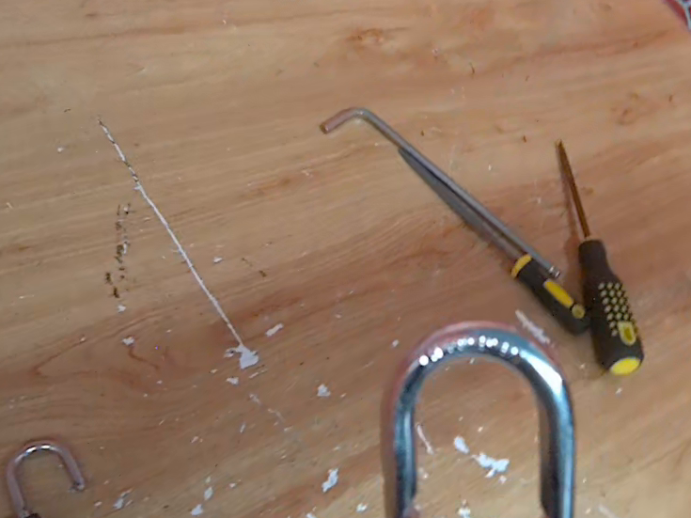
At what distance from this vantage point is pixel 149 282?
0.37m

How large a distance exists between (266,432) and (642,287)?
0.27 meters

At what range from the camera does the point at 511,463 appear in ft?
1.13

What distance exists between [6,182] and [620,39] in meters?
0.52

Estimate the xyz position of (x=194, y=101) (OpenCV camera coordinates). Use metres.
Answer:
(-0.095, -0.098, 0.450)

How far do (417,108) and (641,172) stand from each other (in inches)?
7.57

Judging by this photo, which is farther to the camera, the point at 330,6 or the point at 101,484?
the point at 330,6

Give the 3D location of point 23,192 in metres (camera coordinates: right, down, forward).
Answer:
(-0.172, -0.035, 0.392)

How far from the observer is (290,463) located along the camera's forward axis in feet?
1.08

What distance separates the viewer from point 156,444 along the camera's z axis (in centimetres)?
32.8

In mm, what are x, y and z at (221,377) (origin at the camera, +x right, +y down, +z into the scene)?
(-61, 58, 350)

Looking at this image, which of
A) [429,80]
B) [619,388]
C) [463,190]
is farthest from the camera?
[429,80]

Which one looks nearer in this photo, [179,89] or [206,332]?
[206,332]

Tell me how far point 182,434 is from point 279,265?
4.15 inches

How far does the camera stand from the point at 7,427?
325 millimetres

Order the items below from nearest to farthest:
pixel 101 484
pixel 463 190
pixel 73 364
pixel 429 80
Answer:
pixel 101 484 → pixel 73 364 → pixel 463 190 → pixel 429 80

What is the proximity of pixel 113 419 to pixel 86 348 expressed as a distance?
39mm

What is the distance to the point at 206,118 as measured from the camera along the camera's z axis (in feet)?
1.46

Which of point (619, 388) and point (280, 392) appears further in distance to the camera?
point (619, 388)

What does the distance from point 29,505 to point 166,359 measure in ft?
0.27

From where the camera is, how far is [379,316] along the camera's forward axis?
1.253 ft

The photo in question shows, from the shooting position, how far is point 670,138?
0.52m

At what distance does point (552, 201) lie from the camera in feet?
1.49
